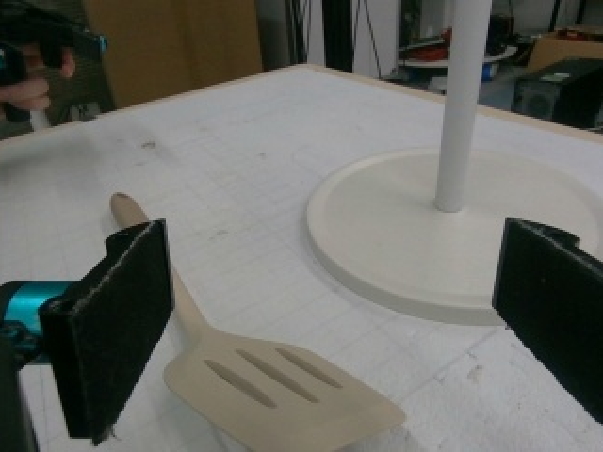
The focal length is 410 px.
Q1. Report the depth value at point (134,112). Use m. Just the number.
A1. 0.622

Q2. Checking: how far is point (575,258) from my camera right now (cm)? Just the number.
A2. 7.6

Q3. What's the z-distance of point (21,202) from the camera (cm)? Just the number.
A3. 39.8

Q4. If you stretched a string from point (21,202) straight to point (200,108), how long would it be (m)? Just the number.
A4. 0.285

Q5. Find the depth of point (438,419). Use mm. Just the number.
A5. 181

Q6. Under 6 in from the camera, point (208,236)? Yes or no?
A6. No

